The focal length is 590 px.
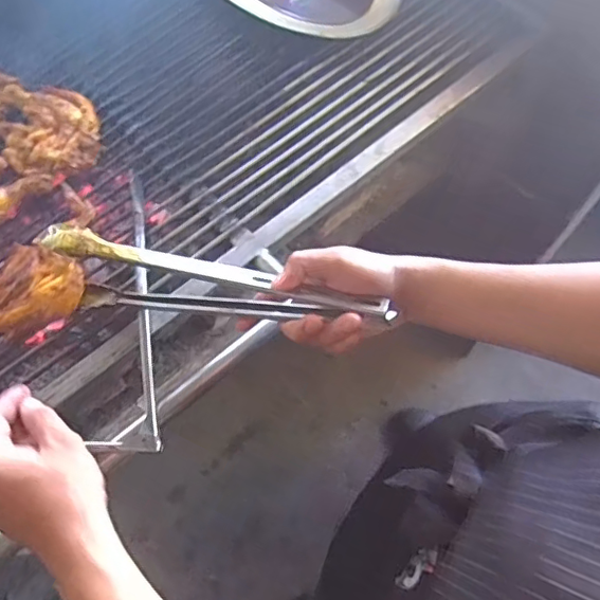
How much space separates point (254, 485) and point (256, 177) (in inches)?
37.30

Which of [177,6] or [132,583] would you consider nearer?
[132,583]

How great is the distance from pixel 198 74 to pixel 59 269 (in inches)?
12.76

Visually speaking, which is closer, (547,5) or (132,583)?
(132,583)

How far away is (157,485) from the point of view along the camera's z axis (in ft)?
4.635

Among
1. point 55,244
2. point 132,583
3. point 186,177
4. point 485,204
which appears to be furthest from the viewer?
point 485,204

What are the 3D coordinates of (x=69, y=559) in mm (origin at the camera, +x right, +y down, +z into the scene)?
(-152, 171, 384)

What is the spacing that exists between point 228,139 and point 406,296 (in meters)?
0.342

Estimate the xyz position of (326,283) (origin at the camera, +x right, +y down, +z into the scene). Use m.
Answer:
(0.022, -0.015, 0.515)

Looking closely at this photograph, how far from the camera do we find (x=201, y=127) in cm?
73.0

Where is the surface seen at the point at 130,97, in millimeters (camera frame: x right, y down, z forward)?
(-219, -260, 743)

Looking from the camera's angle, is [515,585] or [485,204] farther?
[485,204]

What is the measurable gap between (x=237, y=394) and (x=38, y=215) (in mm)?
875

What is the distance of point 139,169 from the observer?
70.0 centimetres

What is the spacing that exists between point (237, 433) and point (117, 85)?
3.142ft

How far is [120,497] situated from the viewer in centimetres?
138.8

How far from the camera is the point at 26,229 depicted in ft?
2.455

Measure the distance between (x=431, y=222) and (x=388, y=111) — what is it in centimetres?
34.9

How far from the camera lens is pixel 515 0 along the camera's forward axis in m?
0.801

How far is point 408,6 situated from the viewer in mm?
804

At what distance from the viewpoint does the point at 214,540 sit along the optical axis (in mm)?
1368

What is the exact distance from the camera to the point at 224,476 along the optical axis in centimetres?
143.7

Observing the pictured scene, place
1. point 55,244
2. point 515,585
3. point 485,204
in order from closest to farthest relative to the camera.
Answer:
point 515,585, point 55,244, point 485,204
